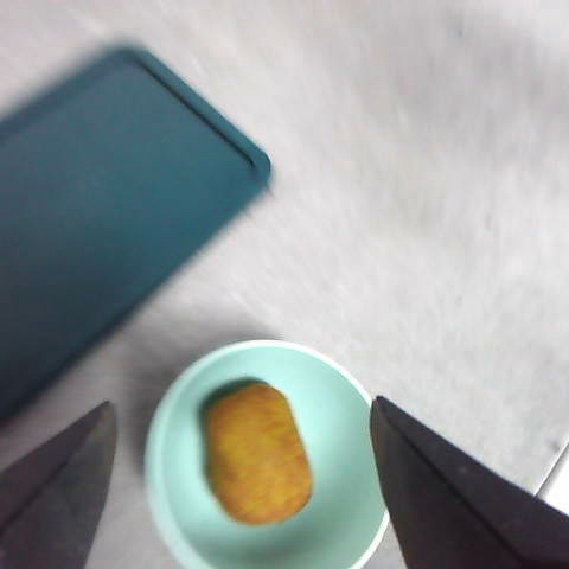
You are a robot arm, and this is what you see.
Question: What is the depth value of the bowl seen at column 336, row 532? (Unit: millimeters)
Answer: 280 mm

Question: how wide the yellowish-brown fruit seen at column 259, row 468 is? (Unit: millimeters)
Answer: 51 mm

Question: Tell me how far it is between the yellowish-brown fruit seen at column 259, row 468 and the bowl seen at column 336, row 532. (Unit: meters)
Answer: 0.056 m

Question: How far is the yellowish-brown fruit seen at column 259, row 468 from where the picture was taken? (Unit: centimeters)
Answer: 26.9 cm

